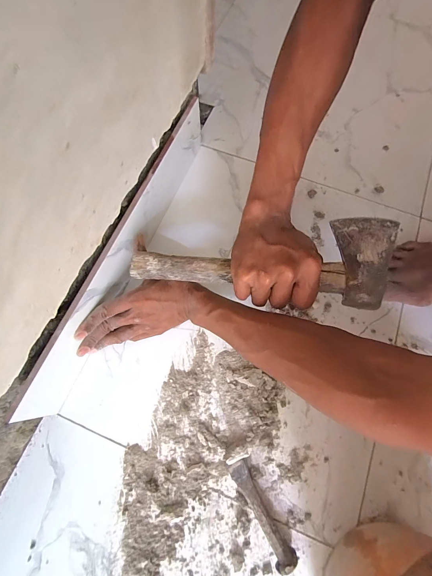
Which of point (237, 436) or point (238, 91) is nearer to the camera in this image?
point (237, 436)

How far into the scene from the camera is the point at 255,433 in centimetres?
35.6

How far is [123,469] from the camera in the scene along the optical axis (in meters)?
0.338

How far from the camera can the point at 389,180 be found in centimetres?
48.9

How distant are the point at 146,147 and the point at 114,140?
6.9 centimetres

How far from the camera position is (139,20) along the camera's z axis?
0.818ft

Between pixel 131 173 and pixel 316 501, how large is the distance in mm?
463

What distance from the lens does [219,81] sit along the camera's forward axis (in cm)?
55.4

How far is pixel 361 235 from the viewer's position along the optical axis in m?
0.296

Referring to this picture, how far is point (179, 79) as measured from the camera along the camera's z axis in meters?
0.363

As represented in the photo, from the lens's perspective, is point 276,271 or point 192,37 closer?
point 276,271

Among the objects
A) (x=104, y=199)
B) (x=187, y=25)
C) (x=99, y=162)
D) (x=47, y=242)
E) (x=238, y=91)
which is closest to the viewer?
(x=47, y=242)

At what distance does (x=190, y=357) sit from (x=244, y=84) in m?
0.547

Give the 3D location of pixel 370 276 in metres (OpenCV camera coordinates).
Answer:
(0.155, -0.012, 0.276)

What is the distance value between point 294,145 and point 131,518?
18.28 inches

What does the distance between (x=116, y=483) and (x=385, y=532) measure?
1.021 ft

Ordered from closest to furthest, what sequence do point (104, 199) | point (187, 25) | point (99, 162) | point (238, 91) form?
point (99, 162) → point (104, 199) → point (187, 25) → point (238, 91)

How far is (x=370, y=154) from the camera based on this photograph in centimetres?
50.6

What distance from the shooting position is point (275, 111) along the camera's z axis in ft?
0.911

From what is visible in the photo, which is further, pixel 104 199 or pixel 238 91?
pixel 238 91

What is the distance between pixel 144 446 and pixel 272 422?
0.170m

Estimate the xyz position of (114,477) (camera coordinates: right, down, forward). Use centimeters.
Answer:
(-12.8, 23.9, 33.7)

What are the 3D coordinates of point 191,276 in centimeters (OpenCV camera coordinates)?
(-3.0, -1.3, 32.6)
